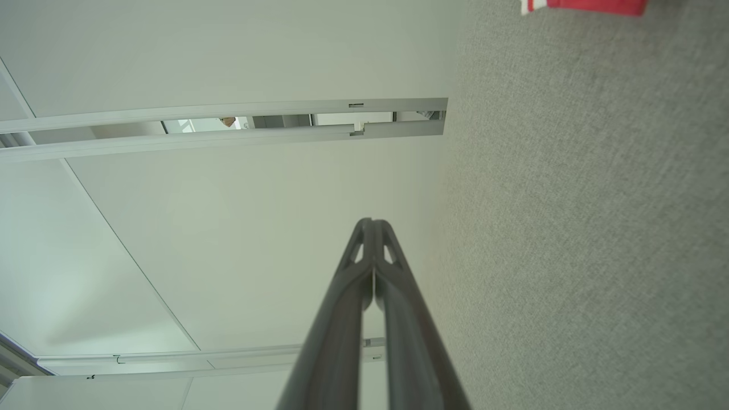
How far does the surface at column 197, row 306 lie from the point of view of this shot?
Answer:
About 1019 millimeters from the camera.
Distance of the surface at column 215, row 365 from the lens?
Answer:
Roughly 1226 millimeters from the viewpoint.
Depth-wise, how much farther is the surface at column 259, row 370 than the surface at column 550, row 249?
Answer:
The surface at column 259, row 370 is 1052 millimeters farther back.
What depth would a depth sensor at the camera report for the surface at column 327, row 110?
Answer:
Roughly 666 millimeters from the viewpoint.
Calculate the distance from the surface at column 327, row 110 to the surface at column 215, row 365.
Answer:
Straight line: 1235 millimeters.
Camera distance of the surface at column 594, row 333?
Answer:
That's 152 millimeters.
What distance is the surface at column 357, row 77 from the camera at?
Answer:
It's roughly 630 millimeters from the lens.
